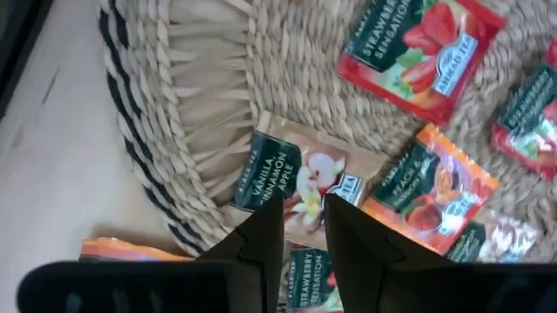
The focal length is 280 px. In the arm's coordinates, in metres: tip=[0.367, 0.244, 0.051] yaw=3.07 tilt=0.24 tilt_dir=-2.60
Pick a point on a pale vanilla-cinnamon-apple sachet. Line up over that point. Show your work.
Pale vanilla-cinnamon-apple sachet: at (300, 178)
Where the gripper would land: (283, 178)
Error right in the image ≈ 0.010 m
Error up in the image ≈ 0.000 m
Image right, in the arm's axes = (cos(yaw), sin(yaw)) = (cos(3.07), sin(3.07)) = (-0.997, 0.072)
Image up, in the arm's axes = (-sin(yaw), cos(yaw)) = (-0.072, -0.997)
Move = error right · image right + error up · image up = 0.010 · (-0.997, 0.072) + 0.000 · (-0.072, -0.997) = (-0.010, 0.001) m
New position = tip + move = (0.367, 0.244) + (-0.010, 0.001) = (0.357, 0.245) m
Distance to move = √((-0.010)² + 0.001²) = 0.010 m
Lined up before moving (within 0.02 m)? 0.010 < 0.02, so yes
